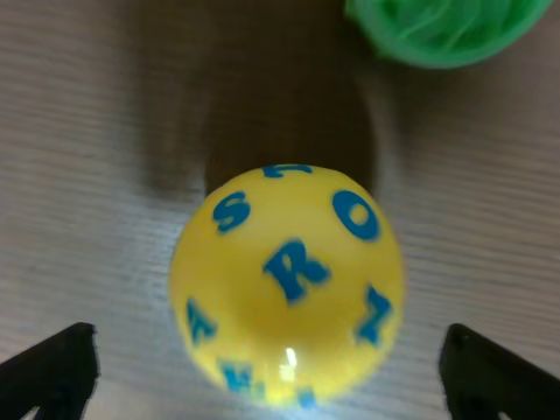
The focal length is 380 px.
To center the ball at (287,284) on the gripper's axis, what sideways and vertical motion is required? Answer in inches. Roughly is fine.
right by 0 inches and up by 1 inch

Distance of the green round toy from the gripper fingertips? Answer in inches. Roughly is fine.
4 inches

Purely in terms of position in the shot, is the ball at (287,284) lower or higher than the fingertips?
higher

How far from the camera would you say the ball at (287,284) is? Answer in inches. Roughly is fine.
3 inches

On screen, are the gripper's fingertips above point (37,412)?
yes

